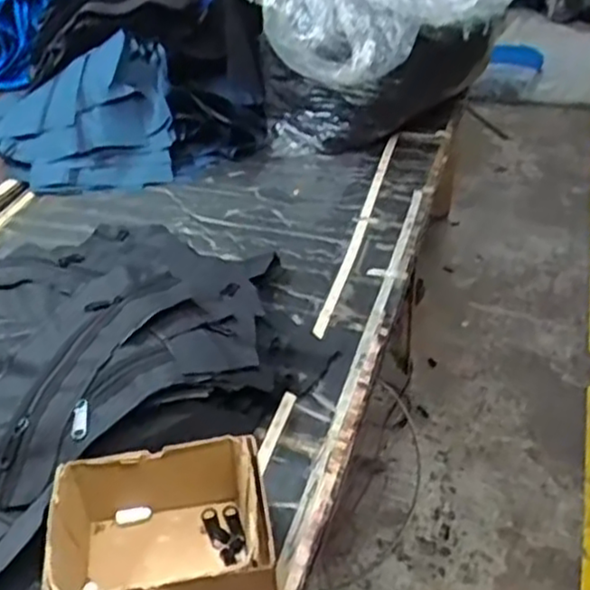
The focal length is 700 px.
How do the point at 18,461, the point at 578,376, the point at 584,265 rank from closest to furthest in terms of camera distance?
the point at 18,461 < the point at 578,376 < the point at 584,265

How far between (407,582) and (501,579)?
0.18 metres

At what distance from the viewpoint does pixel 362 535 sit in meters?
1.42

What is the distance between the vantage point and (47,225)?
991mm

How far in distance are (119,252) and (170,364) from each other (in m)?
0.23

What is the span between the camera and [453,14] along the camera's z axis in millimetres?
945

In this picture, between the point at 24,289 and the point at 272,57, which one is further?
the point at 272,57

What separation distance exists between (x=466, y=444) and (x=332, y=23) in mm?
967

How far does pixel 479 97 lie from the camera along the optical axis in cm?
259.9

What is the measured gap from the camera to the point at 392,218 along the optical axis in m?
0.96

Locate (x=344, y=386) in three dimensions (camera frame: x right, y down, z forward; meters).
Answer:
(0.051, 0.094, 0.738)

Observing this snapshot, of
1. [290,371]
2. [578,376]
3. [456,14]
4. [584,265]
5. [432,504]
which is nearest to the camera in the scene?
[290,371]

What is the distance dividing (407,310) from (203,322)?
1.01 m

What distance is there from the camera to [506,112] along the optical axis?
2.63 meters

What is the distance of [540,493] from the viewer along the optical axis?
1.47m

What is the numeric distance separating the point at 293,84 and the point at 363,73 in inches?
5.35

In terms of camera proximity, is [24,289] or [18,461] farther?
[24,289]

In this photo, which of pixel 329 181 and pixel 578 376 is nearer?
pixel 329 181

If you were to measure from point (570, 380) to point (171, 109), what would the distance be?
1.14 metres

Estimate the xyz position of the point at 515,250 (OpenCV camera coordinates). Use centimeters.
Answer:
(63.1, -12.8, 203.4)

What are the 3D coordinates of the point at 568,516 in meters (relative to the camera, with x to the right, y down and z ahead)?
(0.540, 0.436, 1.431)

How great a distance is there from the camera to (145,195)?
1.03 m

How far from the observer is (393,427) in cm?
163.9
